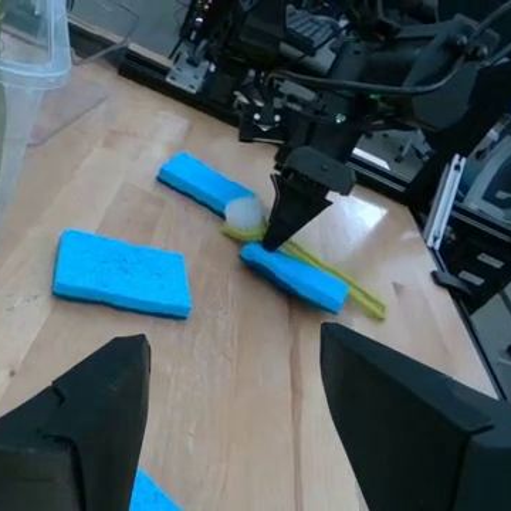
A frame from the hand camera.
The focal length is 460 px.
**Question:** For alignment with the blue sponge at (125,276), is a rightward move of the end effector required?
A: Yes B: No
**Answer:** B

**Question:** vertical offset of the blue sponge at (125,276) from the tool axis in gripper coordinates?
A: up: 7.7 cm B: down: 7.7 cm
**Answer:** B

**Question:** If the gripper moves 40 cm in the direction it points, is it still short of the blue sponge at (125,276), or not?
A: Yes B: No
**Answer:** B

